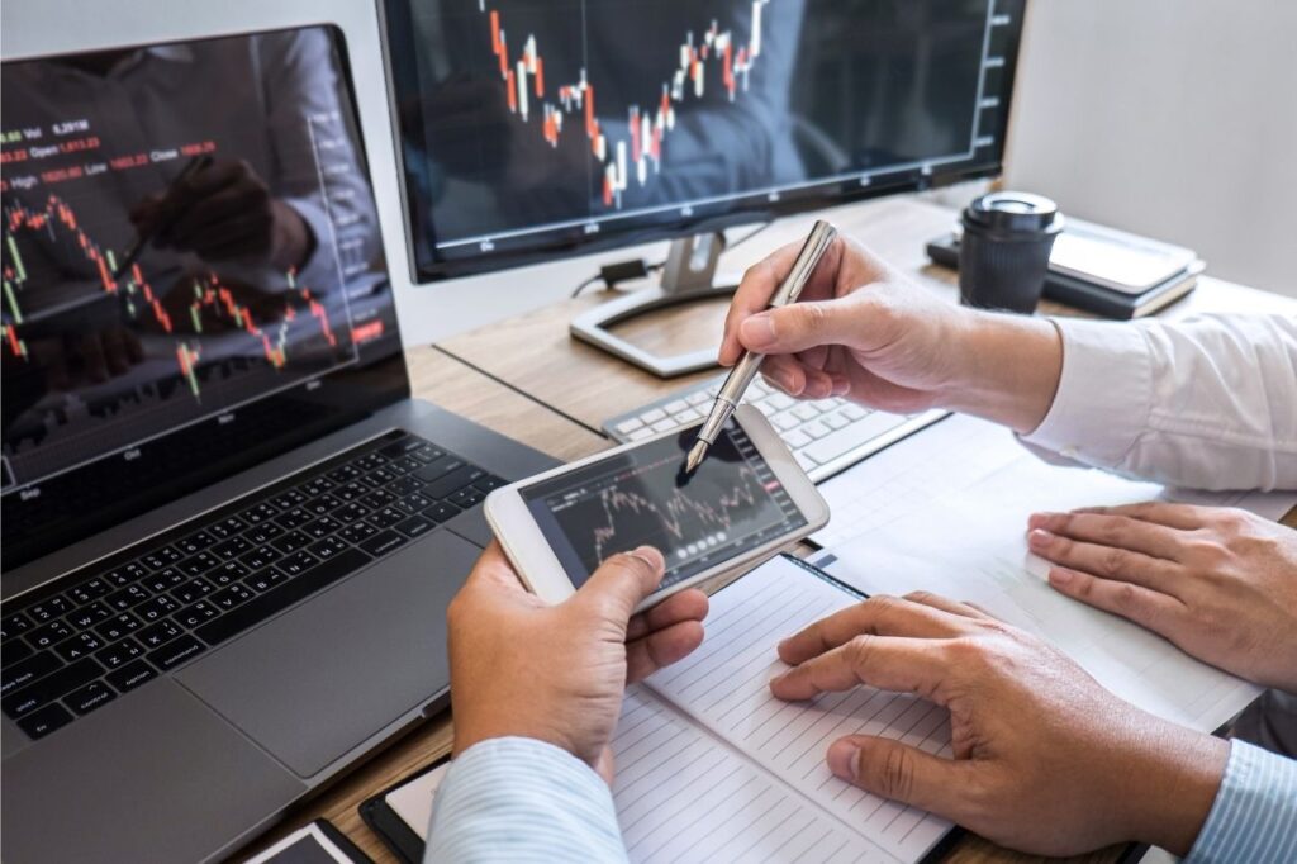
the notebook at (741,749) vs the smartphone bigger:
The notebook
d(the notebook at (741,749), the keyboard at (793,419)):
10 inches
